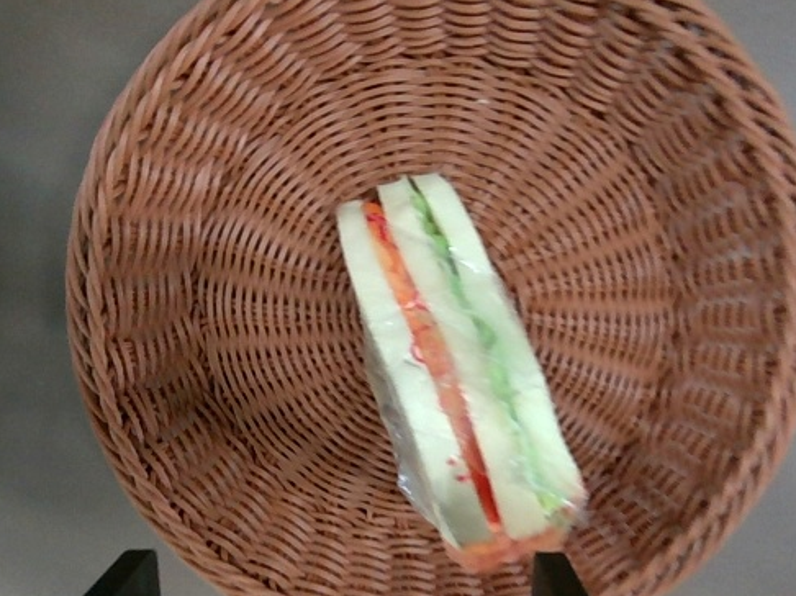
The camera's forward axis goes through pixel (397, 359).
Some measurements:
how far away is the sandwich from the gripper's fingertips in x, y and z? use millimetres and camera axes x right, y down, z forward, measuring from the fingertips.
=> (40, -18, 29)
